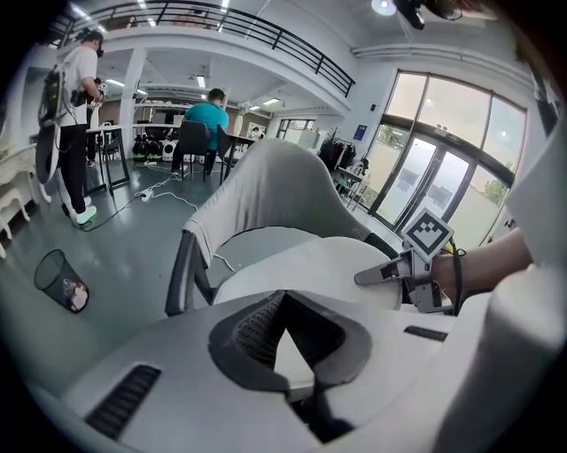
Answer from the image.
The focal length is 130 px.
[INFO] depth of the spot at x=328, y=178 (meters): 0.41
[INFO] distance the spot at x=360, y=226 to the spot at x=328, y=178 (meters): 0.19
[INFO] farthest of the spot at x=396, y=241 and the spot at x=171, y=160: spot at x=396, y=241
